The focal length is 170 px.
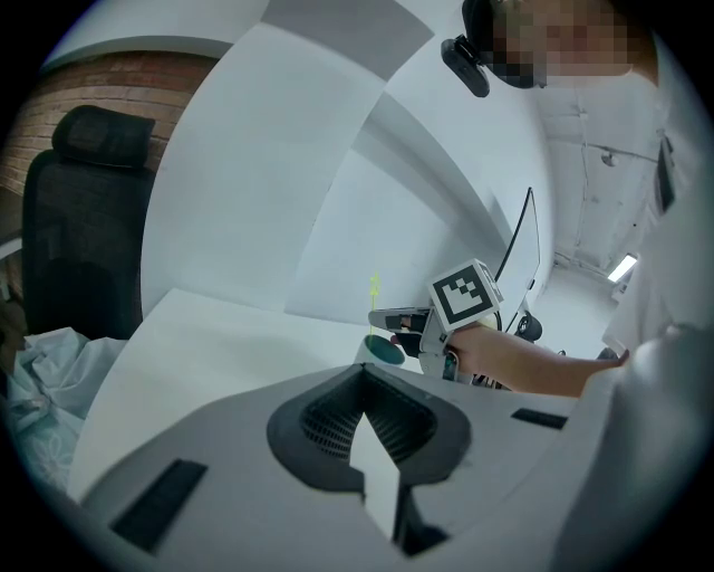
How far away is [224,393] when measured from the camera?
178 millimetres

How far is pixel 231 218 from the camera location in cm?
30.7

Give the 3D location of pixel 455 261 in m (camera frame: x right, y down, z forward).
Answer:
(0.610, -0.137, 0.971)

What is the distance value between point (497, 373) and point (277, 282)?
470 millimetres

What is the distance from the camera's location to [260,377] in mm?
239

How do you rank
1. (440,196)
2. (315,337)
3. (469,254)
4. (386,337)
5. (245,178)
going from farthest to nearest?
(469,254), (440,196), (386,337), (315,337), (245,178)

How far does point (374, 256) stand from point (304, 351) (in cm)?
48.7

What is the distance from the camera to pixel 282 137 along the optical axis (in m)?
0.282

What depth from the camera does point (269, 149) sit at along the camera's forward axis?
0.282 metres

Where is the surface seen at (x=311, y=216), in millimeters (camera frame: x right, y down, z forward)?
(-113, -163, 382)

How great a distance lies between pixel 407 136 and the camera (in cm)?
49.7

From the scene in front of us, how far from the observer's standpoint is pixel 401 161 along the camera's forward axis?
0.584 meters

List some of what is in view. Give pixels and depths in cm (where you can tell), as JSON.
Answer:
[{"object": "small pale cup", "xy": [384, 349], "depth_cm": 30.9}, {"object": "black office chair", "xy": [84, 212]}]

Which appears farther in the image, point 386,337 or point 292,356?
point 386,337

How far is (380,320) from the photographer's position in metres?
0.253

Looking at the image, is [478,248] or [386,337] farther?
[478,248]

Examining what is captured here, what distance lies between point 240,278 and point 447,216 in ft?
3.102

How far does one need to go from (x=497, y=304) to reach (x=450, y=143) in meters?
0.661
